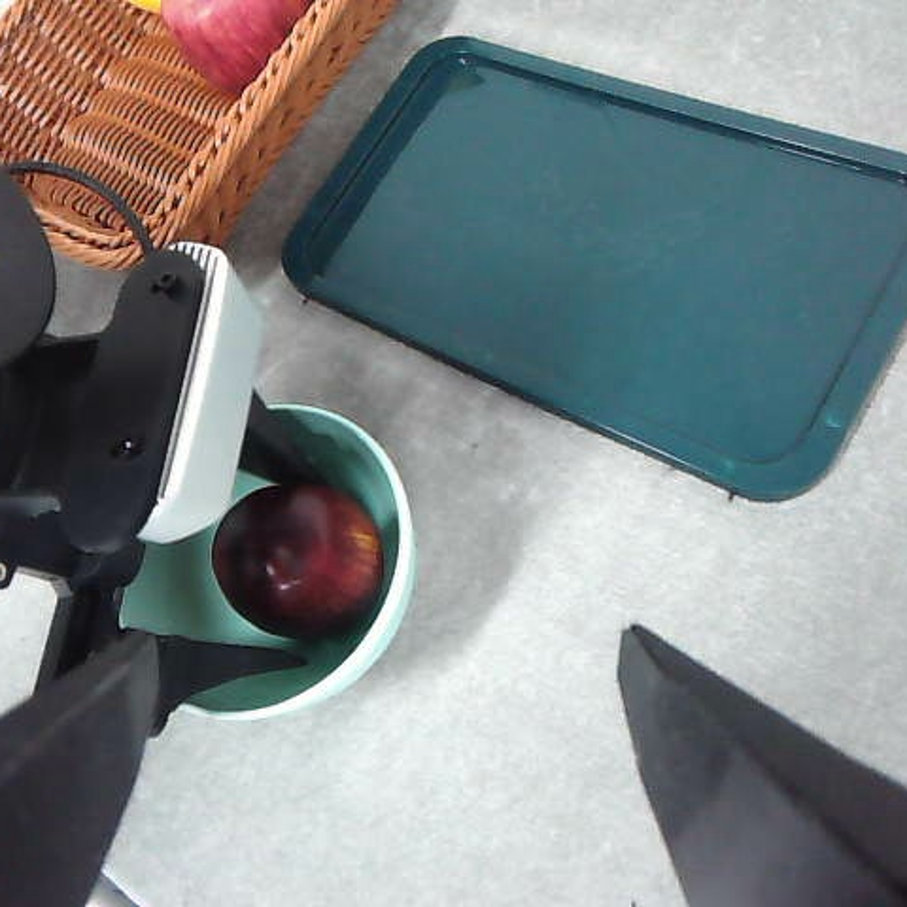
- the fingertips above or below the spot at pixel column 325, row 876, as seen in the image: Above.
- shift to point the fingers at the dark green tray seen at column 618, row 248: Right: 4.0 inches, up: 0.7 inches.
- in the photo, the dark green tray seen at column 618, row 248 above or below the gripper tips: Above.
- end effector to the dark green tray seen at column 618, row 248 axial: 11.1 inches.
